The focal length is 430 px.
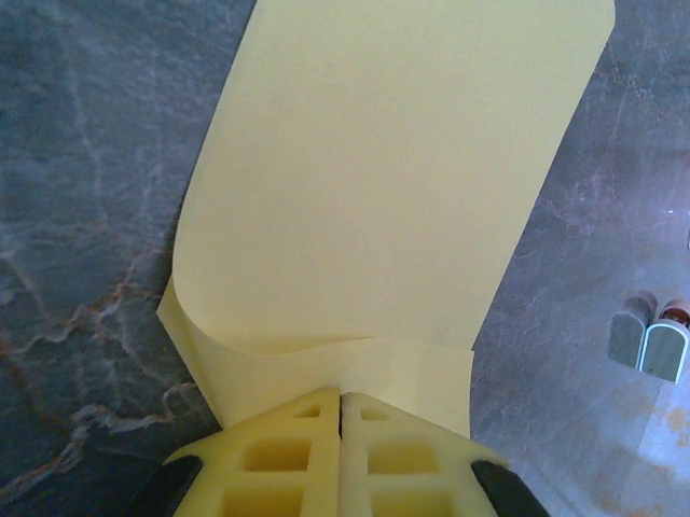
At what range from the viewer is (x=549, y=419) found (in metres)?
0.215

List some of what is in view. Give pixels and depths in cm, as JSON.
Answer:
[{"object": "sheet", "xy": [376, 194], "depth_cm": 8.5}]

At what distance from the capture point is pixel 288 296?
0.077 m

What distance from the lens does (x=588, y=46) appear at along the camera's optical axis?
5.29 inches

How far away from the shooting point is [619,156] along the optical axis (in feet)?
0.606

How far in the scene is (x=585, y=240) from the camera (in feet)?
0.598

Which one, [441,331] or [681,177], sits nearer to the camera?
[441,331]

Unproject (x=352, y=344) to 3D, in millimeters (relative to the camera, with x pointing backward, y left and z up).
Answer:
(-92, -3, -18)

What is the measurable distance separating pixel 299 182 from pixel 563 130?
108 millimetres

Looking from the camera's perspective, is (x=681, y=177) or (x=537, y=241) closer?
(x=537, y=241)

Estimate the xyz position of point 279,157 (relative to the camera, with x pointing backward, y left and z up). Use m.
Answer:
(-0.068, 0.010, 0.016)

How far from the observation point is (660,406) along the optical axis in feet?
1.854

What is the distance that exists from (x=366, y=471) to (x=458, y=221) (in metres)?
0.068

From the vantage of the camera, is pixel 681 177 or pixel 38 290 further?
pixel 681 177

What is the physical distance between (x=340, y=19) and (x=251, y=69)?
19 millimetres

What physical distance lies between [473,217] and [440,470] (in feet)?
0.225

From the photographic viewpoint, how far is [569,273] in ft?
0.587

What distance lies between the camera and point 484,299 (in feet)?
0.422
